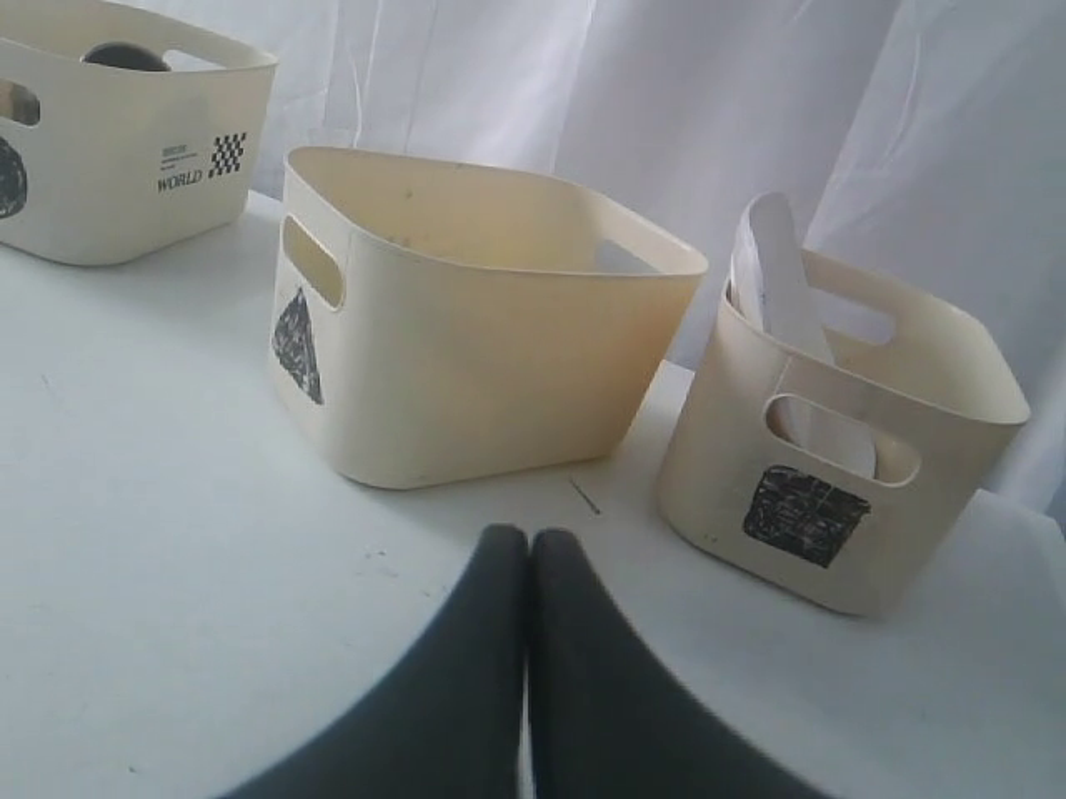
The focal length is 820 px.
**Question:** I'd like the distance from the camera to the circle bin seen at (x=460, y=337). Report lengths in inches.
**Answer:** About 16.9 in.

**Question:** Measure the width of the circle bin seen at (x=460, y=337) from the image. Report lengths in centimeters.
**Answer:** Probably around 24.6 cm.

